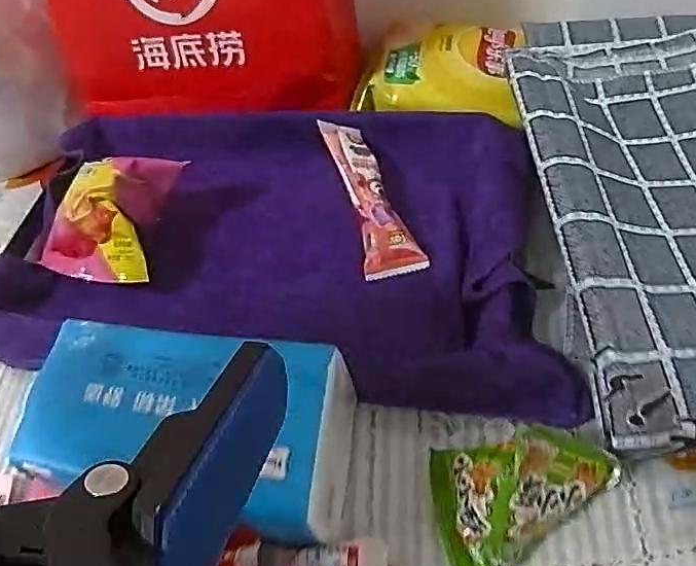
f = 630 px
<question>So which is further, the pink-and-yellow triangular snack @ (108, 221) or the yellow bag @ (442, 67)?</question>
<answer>The yellow bag.</answer>
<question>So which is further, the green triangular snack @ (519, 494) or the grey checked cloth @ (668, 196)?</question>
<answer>The grey checked cloth.</answer>
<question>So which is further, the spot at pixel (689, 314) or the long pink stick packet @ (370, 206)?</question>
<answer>The long pink stick packet @ (370, 206).</answer>
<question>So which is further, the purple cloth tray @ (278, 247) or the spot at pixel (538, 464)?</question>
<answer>The purple cloth tray @ (278, 247).</answer>
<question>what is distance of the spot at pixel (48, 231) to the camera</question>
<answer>Around 41.8cm.</answer>
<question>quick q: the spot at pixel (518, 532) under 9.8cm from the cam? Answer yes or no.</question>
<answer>No.</answer>
